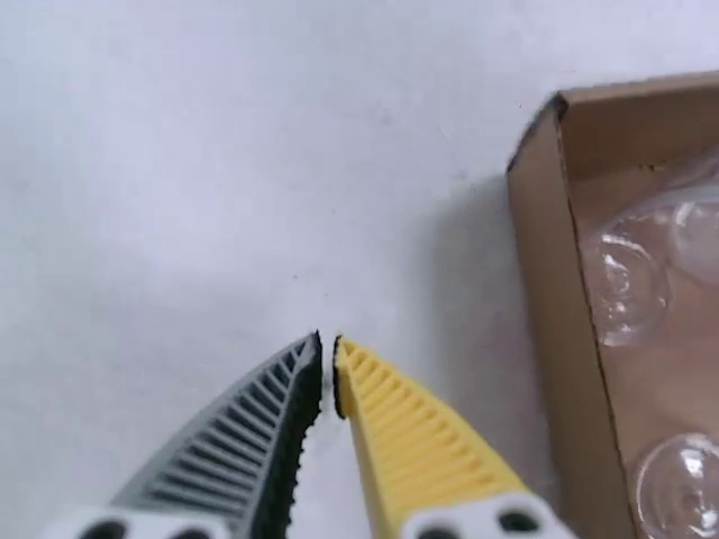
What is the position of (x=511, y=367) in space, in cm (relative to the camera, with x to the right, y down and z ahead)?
(4.9, 3.2, 16.5)

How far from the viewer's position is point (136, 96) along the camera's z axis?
18.2 centimetres

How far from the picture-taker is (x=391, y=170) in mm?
177

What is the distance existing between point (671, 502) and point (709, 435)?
2.5 centimetres

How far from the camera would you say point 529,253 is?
16.0 centimetres

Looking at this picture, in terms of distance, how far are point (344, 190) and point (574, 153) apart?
7.4 centimetres

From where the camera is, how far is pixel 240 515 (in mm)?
76

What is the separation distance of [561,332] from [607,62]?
0.356ft

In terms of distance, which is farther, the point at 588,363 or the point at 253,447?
the point at 588,363

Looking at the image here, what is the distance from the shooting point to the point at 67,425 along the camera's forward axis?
0.529ft

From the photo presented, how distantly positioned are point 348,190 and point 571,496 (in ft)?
0.384

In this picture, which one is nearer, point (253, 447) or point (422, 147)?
point (253, 447)

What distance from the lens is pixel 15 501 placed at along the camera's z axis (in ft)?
0.515

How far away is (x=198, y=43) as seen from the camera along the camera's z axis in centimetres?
18.6

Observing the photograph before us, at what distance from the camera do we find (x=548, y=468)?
0.521 ft

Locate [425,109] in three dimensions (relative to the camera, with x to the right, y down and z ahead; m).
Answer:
(0.023, -0.058, 0.181)

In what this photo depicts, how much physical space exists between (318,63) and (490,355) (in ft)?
0.392

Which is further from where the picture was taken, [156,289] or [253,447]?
[156,289]

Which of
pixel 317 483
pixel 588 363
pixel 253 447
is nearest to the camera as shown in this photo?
pixel 253 447

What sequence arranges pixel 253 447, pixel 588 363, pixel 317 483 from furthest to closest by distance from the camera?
pixel 317 483 → pixel 588 363 → pixel 253 447

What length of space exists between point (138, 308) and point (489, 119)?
0.449ft

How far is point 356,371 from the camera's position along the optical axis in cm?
12.0

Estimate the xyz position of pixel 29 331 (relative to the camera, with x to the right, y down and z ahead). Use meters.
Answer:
(-0.108, 0.020, 0.167)
